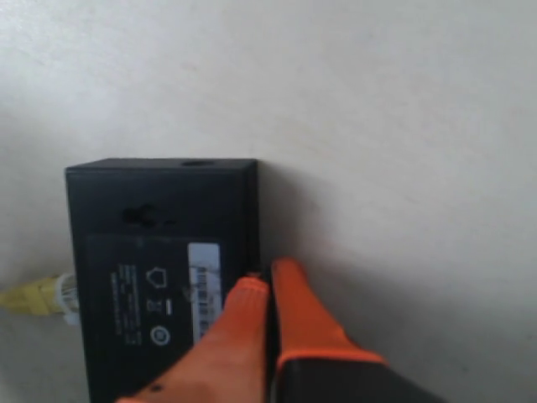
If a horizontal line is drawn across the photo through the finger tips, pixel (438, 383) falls below it.
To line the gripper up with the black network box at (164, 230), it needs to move 1.1 in to the left.
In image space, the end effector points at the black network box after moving up.
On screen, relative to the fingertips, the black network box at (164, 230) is higher.
